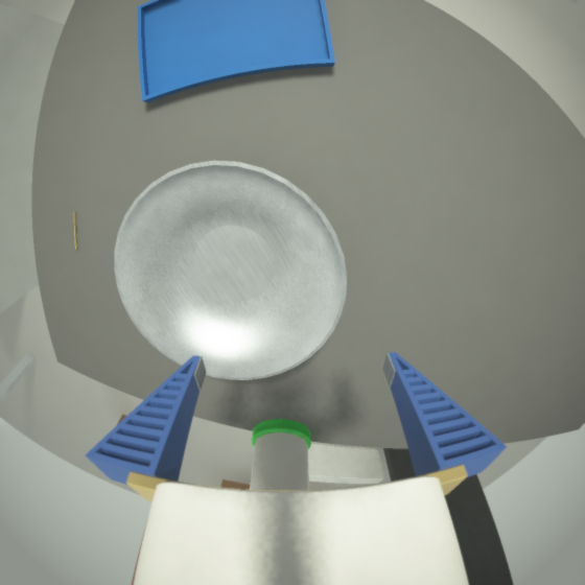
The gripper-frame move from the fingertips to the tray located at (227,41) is five centimetres left, twenty-one centimetres up and twelve centimetres forward.
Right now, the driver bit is twenty-seven centimetres from the gripper tips.
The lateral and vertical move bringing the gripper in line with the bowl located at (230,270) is six centimetres left and one centimetre up.
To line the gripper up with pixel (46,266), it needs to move thirty-two centimetres left.
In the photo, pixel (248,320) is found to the left of the gripper.
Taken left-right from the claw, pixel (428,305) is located fifteen centimetres right.
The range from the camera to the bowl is twenty-five centimetres.
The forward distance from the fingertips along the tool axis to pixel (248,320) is eleven centimetres.
